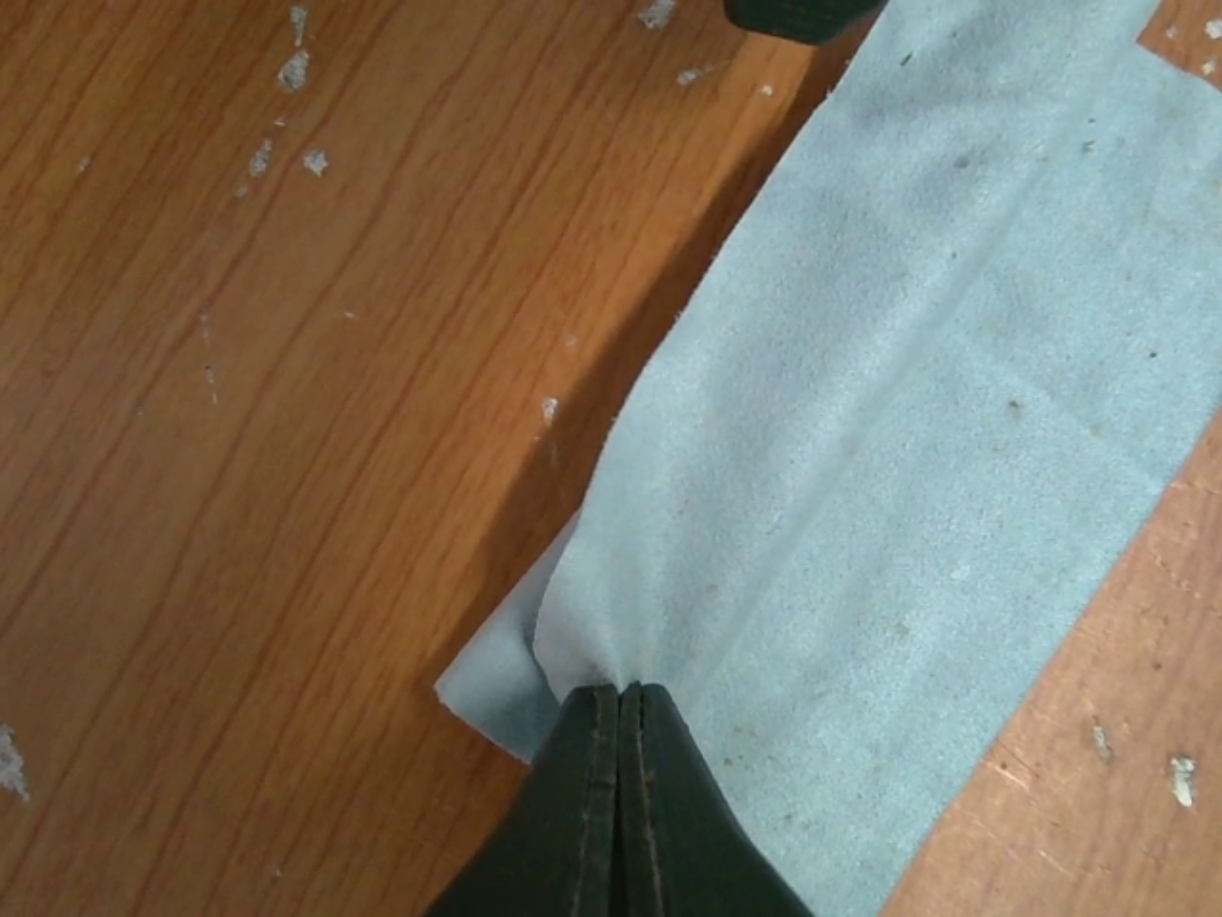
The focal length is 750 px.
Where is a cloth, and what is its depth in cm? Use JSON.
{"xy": [936, 381], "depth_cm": 10.7}
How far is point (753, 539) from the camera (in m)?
0.102
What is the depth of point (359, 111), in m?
0.119
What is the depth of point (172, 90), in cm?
12.1
